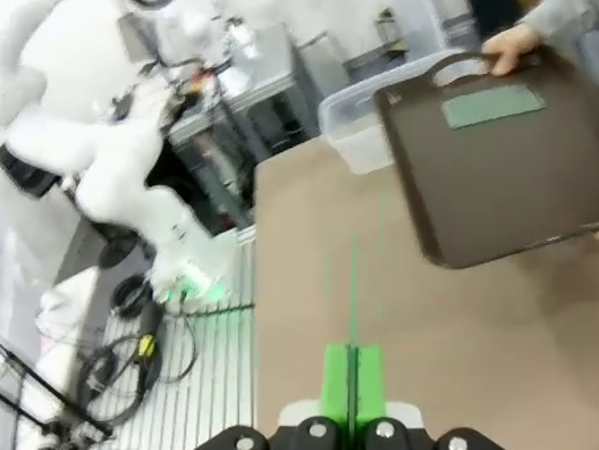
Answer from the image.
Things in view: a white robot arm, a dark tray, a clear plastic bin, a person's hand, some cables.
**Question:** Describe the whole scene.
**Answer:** A gripper with bright green fingers points over a brown tabletop, where a person is holding up a dark tray with a handle near a clear plastic bin. A white robot arm stands on the left beside a ridged metal surface with cables on it. The background is a blurry, cluttered workspace with desks and equipment.

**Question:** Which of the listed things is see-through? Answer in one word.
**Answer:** Bin

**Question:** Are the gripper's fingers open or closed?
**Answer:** They look closed.

**Question:** The surface at column 147, row 40 or the surface at column 82, row 365: which one is farther away from the camera?
**Answer:** the surface at column 147, row 40

**Question:** Let me know whether the surface at column 95, row 261 is farther from the camera than 2 m.
**Answer:** yes

**Question:** Between the surface at column 444, row 403 and the surface at column 183, row 310, which is at greater depth?
**Answer:** the surface at column 183, row 310

**Question:** Camera-to-spot seen at column 493, row 107 range in meters?
**Answer:** 0.559 m

